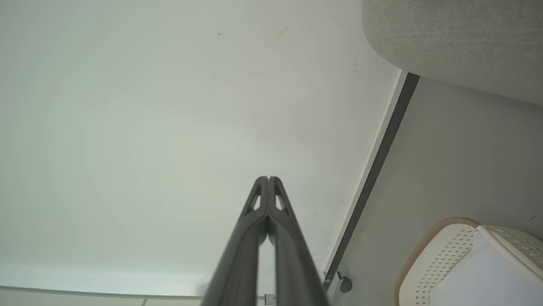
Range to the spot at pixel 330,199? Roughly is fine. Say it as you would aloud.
eighty-four centimetres
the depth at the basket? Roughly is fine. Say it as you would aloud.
forty-one centimetres
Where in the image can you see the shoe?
not in this picture
